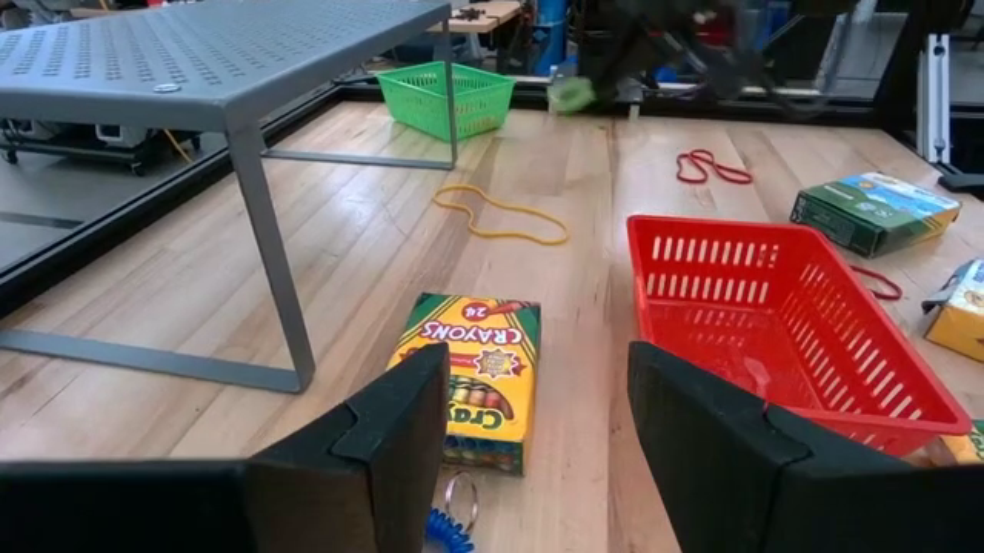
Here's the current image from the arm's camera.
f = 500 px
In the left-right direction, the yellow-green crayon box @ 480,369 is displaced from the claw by 2 centimetres to the left.
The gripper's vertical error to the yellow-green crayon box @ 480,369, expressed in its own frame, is 7 centimetres down.
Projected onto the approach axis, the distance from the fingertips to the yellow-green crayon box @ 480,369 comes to 12 centimetres.
